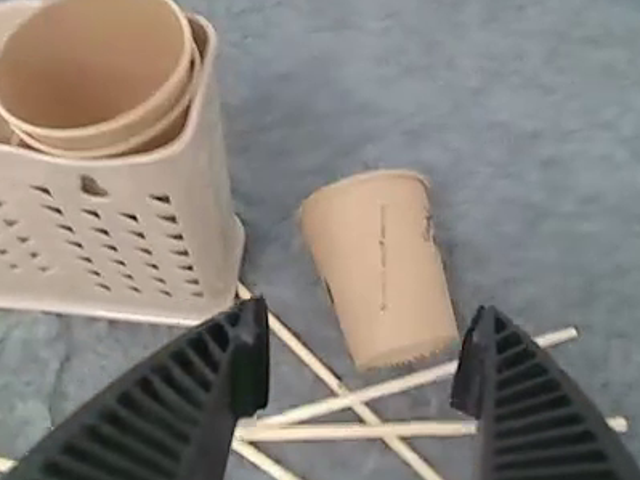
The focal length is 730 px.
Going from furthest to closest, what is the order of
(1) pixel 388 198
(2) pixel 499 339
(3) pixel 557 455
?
(1) pixel 388 198
(2) pixel 499 339
(3) pixel 557 455

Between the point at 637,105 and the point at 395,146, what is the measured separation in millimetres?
154

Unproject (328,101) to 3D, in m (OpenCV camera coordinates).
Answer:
(0.005, -0.088, 0.462)

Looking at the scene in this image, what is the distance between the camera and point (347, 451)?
0.363 meters

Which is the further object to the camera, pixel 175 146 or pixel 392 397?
pixel 392 397

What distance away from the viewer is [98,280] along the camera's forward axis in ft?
1.172

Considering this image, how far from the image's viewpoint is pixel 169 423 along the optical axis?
10.1cm

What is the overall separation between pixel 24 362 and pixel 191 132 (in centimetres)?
19.3

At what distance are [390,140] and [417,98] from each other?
0.121ft

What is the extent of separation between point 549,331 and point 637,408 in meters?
0.054

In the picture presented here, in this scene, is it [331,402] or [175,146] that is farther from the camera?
[331,402]

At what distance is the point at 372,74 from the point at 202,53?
209 mm

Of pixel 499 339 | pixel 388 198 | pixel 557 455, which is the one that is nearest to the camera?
pixel 557 455

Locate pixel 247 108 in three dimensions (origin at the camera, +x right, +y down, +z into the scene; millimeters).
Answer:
(-46, -84, 460)

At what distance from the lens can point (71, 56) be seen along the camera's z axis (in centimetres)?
29.3

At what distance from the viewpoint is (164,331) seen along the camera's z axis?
0.390 metres

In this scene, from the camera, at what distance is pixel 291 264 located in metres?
0.408

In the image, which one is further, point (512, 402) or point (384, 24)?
point (384, 24)

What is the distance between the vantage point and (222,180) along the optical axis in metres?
0.325

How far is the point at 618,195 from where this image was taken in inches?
16.79

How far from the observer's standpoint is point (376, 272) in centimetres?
34.6

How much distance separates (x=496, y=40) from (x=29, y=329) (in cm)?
34.1

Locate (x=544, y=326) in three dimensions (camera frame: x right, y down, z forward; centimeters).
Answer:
(11.8, 4.5, 39.1)
